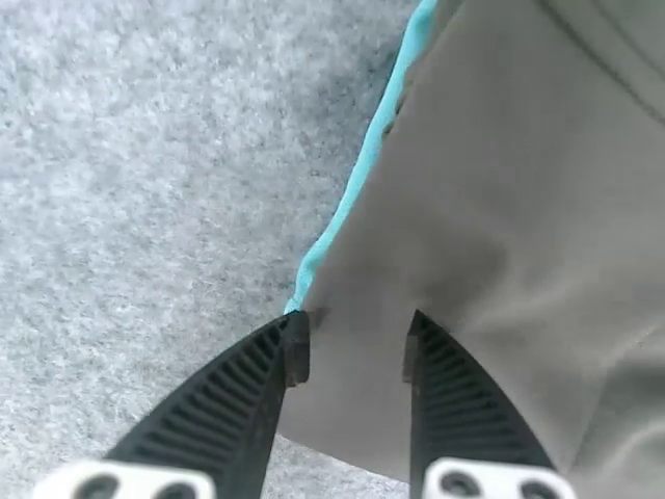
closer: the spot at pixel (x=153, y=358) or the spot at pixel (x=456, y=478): The spot at pixel (x=456, y=478).
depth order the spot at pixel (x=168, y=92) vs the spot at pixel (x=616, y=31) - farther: The spot at pixel (x=168, y=92).
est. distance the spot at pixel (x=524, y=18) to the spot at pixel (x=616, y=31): 0.02 m.
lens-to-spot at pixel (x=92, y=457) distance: 0.20 m.
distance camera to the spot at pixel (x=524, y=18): 0.11 m.
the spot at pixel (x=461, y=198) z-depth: 0.13 m.
